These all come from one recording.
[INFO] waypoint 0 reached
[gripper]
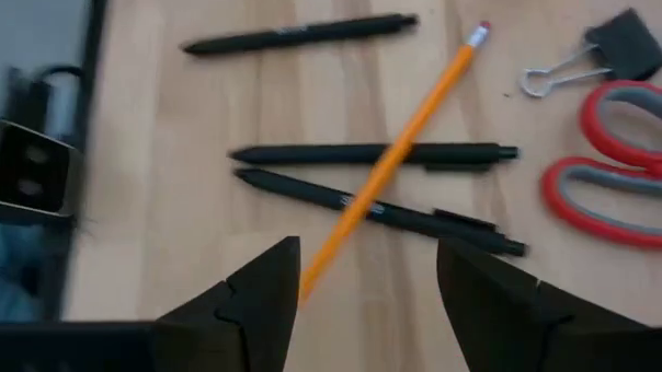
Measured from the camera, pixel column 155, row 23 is 242 mm away.
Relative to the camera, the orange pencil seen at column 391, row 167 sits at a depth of 166 mm.
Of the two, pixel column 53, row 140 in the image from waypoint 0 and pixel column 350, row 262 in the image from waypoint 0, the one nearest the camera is pixel column 350, row 262 in the image from waypoint 0.
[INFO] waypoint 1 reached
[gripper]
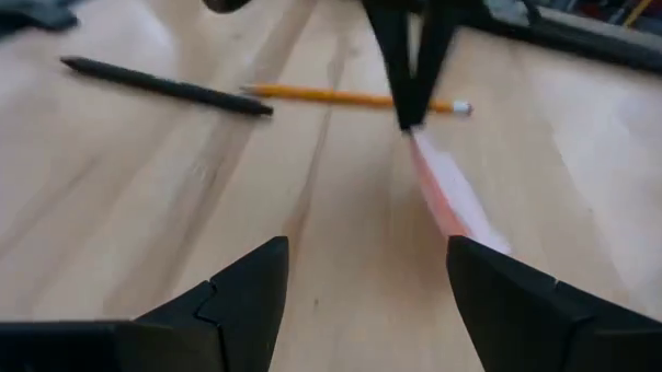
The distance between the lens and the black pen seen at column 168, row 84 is 237 mm.
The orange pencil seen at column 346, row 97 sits 275 mm from the camera.
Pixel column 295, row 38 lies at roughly 333 mm from the camera.
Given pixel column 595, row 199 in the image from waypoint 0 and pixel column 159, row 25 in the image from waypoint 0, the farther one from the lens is pixel column 159, row 25 in the image from waypoint 0.
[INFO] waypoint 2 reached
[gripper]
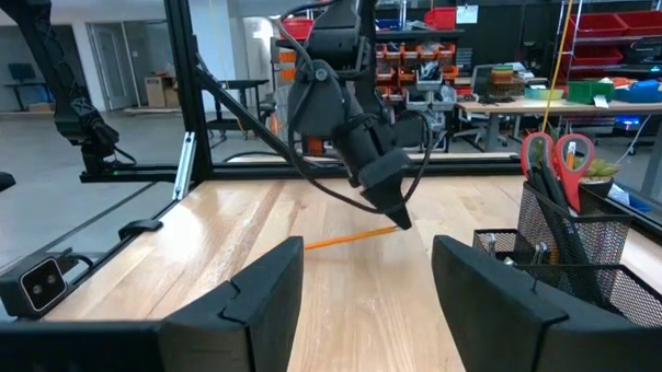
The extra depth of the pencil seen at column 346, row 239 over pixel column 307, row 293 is 106 mm.
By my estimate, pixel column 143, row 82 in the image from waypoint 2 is 5043 mm from the camera.
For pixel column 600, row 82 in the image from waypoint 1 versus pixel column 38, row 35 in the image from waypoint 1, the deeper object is pixel column 600, row 82 in the image from waypoint 1.
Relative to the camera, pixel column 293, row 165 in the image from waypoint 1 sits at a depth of 216 mm.
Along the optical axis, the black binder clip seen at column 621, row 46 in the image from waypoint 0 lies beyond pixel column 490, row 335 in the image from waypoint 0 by 91 mm.
